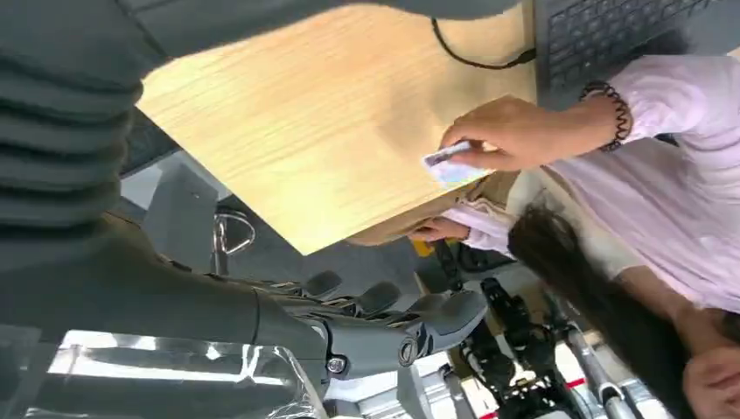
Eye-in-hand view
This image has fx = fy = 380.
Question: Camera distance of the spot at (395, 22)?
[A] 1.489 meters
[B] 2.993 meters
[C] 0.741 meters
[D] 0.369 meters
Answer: D

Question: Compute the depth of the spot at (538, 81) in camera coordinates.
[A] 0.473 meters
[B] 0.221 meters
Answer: A

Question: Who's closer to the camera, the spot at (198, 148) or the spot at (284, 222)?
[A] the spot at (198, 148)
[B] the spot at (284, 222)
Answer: A

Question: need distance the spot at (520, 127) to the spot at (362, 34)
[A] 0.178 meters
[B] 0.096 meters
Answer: A

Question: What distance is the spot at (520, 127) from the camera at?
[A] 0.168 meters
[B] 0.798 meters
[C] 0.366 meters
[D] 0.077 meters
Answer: C

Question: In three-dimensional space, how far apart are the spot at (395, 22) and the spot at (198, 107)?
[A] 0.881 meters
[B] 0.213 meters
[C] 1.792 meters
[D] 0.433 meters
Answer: B

